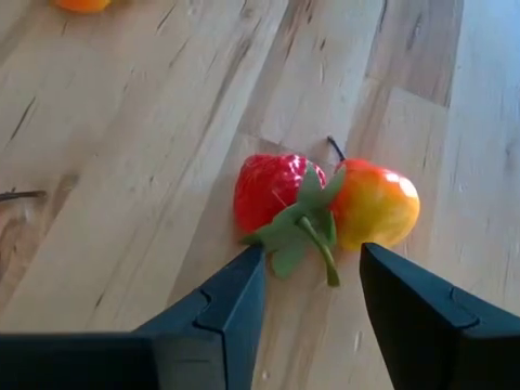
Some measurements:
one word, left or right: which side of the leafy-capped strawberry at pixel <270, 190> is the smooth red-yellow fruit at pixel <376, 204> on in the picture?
right
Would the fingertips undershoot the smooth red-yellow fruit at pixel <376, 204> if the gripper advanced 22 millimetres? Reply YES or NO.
NO
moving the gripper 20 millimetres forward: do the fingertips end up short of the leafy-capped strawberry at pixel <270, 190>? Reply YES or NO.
NO
